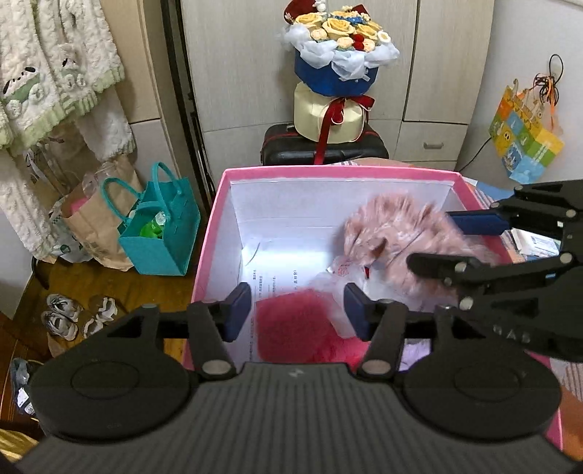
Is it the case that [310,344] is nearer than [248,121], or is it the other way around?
[310,344]

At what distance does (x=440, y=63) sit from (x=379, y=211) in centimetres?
86.9

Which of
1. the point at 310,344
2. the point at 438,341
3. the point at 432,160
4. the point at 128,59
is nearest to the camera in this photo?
the point at 438,341

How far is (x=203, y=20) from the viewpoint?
564 millimetres

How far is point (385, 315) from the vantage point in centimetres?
9.1

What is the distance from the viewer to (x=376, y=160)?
1.471 feet

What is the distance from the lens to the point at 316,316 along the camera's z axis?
0.756 ft

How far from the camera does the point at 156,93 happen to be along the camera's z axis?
2.599 feet

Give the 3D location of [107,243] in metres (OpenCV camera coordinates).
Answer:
(-0.629, 0.063, 0.760)

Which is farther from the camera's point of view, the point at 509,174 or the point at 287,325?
the point at 509,174

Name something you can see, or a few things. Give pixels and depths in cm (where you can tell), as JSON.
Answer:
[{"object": "cloth", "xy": [386, 233], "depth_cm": 19.0}, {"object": "teal bag", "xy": [160, 233]}, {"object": "bouquet", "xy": [339, 47], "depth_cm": 45.9}, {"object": "pink box", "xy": [335, 171], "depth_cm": 20.9}, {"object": "black suitcase", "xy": [355, 151], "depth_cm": 70.2}, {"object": "printed sheet", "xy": [270, 270], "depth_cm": 26.8}]

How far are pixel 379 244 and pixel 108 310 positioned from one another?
1.078 m

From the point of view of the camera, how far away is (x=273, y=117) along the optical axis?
2.721 feet

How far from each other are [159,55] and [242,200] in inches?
34.61

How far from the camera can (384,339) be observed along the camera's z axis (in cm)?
7.3

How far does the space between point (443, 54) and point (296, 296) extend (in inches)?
37.07

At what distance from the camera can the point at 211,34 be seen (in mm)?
601

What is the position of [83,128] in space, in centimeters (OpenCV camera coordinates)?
(-72.2, -32.8, 68.1)
